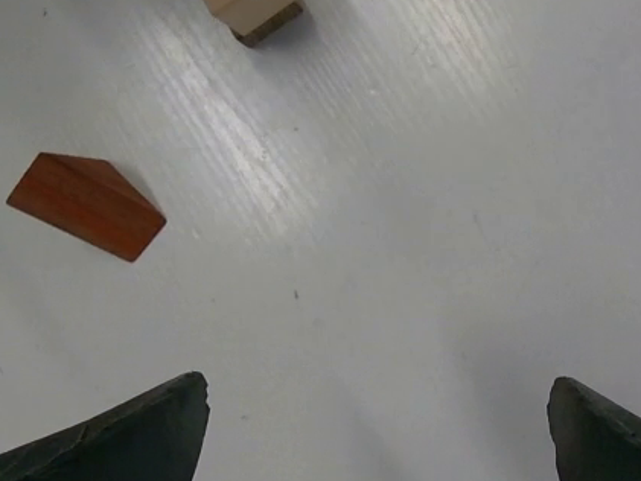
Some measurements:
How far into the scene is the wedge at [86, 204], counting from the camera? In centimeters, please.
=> It's roughly 26.2 cm from the lens.
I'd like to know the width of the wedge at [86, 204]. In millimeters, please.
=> About 38 mm, judging by the image.
